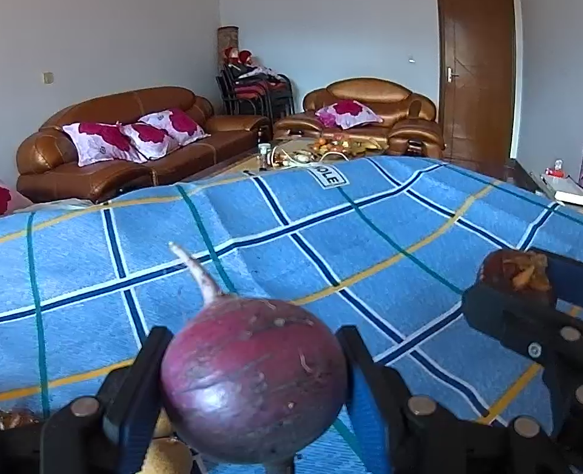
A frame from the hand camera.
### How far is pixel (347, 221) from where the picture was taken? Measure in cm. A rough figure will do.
36

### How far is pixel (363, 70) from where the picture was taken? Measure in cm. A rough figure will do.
376

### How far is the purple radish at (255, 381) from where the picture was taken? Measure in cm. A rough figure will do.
8

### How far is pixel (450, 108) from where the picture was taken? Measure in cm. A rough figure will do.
369

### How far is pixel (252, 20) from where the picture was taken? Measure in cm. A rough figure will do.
387

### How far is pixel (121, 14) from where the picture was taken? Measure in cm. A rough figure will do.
262

